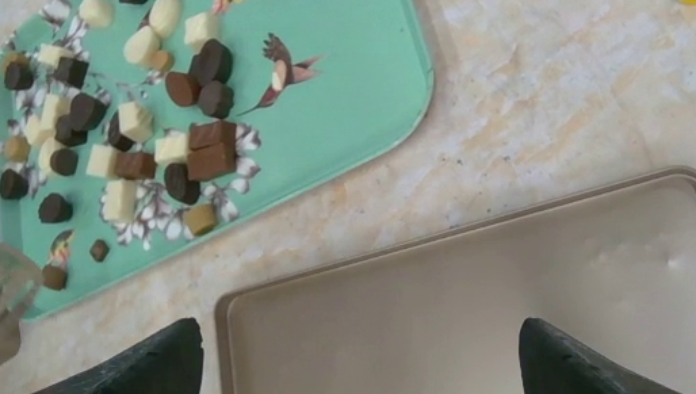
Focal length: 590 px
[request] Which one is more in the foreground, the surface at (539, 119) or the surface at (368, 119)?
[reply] The surface at (539, 119) is closer.
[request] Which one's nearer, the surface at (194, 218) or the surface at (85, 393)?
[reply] The surface at (85, 393), by the look of it.
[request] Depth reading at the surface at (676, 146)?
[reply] About 11.9 inches.
